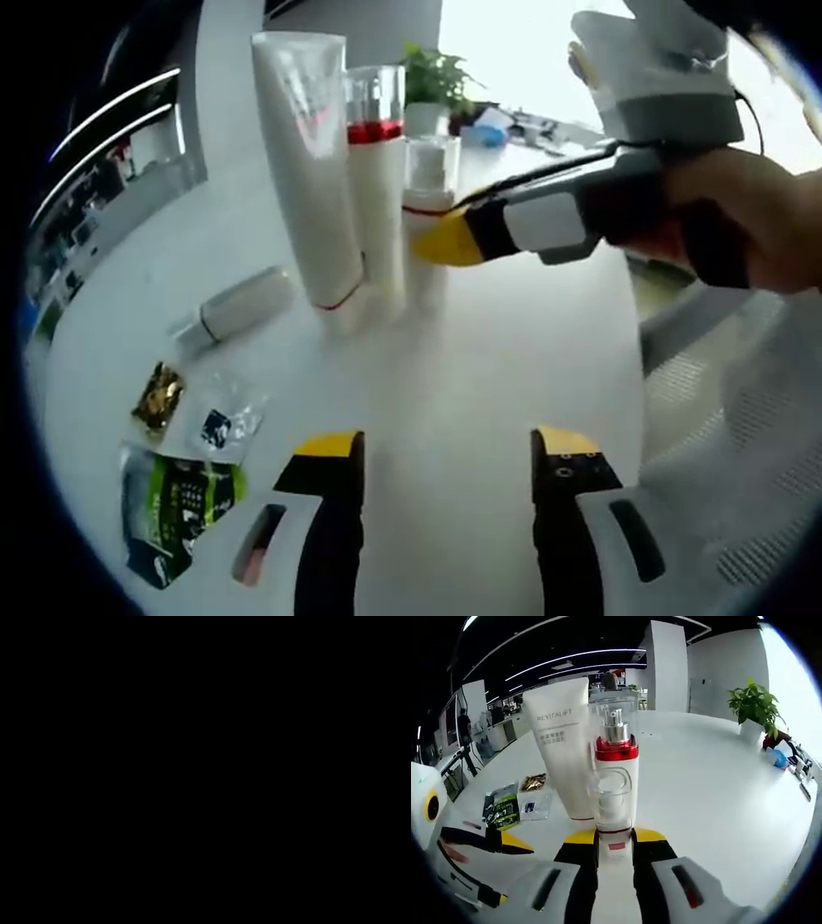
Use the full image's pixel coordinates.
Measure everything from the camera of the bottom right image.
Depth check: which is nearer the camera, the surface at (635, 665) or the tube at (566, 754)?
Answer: the tube at (566, 754)
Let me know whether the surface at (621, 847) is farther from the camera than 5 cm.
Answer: yep
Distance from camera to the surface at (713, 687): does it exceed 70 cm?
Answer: yep
